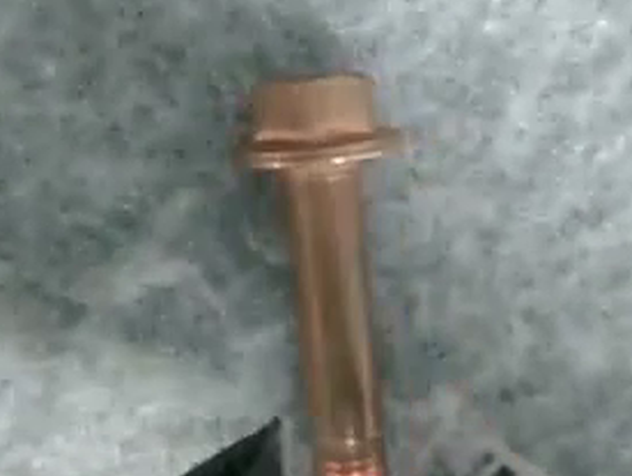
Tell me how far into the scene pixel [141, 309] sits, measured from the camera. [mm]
135 millimetres
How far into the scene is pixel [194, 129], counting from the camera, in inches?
5.3 inches
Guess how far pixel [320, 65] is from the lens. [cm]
13.3 centimetres
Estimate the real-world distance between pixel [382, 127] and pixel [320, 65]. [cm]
1.1 centimetres
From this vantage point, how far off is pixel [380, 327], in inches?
5.4 inches
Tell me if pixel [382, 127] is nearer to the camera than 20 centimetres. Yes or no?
yes
